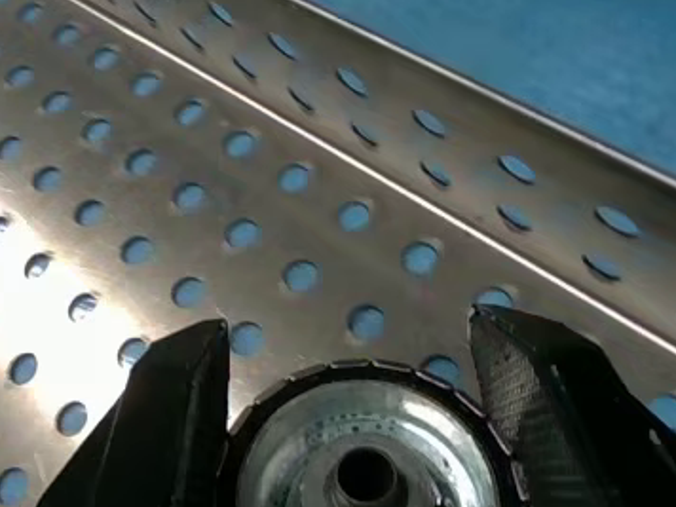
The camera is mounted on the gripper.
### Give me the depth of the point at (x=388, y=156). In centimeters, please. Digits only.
14.6

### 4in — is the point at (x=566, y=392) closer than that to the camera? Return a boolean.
true

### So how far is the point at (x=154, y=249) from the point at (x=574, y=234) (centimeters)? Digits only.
8.0

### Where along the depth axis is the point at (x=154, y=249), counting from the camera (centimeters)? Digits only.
15.0

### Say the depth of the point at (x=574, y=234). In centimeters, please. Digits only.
12.6

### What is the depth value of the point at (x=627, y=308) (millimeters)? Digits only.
131

